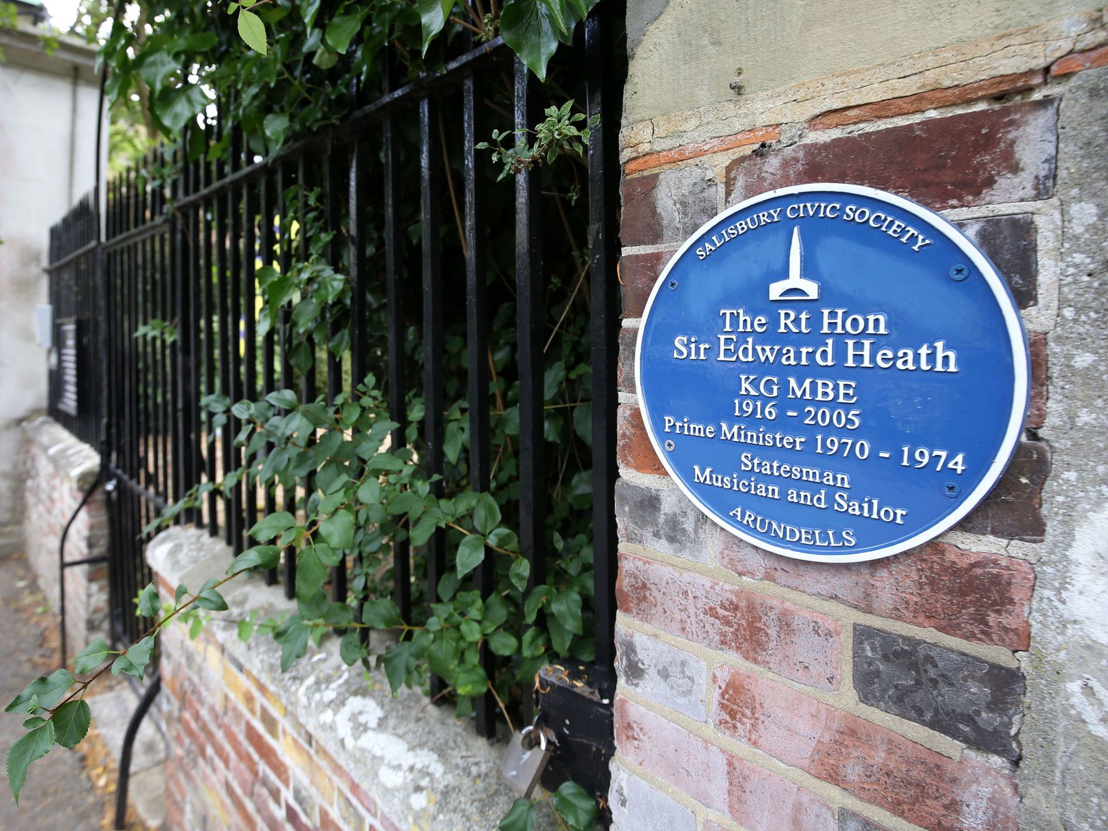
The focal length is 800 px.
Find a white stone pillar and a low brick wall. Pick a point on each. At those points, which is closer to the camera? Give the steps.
White stone pillar: pixel (12, 270), depth ≈ 473.6 cm
Low brick wall: pixel (52, 513), depth ≈ 405.5 cm
Depths: 405.5 < 473.6
Closer: low brick wall
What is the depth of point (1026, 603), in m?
0.95
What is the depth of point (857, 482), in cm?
101.9
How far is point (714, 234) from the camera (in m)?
1.10
